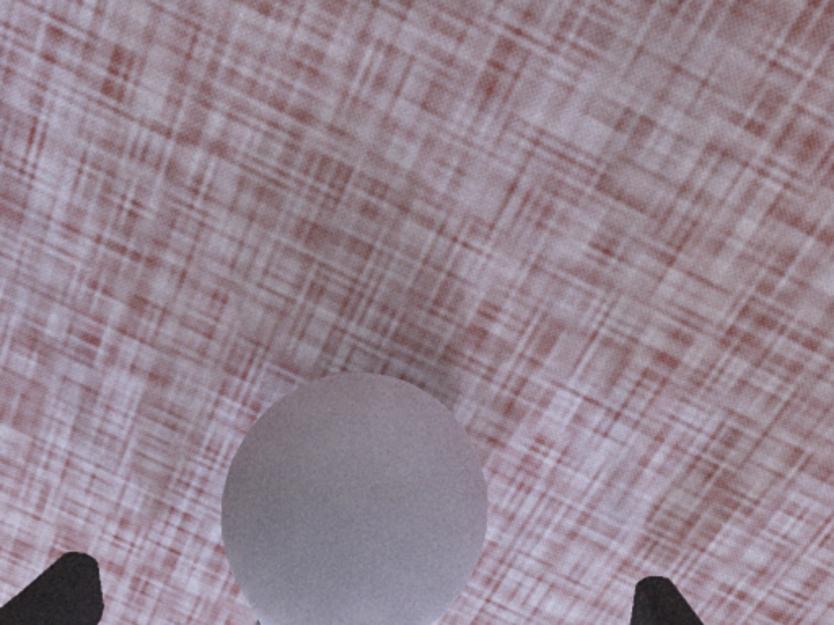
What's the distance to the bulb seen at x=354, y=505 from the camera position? Approx. 6.8 centimeters
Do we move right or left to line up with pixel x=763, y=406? Right
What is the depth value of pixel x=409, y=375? Approx. 10.1 centimeters
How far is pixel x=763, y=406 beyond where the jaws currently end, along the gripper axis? Approx. 1.0 centimeters
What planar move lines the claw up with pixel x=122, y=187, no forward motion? Left 4.0 centimeters; up 6.6 centimeters
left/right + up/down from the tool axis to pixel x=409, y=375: Right 0.7 centimeters; up 3.5 centimeters
